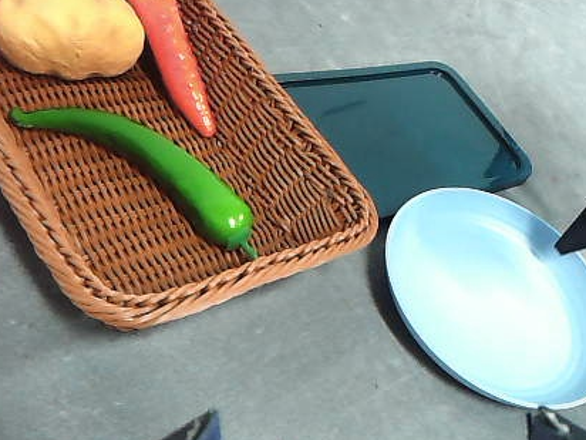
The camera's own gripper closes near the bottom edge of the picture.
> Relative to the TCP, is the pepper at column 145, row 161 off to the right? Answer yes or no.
No
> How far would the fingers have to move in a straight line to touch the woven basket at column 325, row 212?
Approx. 12.5 inches
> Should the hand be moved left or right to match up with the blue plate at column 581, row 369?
Right
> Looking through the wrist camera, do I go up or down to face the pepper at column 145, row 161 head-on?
Up
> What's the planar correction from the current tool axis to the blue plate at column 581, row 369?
6.0 inches to the right and 5.9 inches down
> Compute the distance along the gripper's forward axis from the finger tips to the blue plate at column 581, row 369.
Approx. 12.8 inches
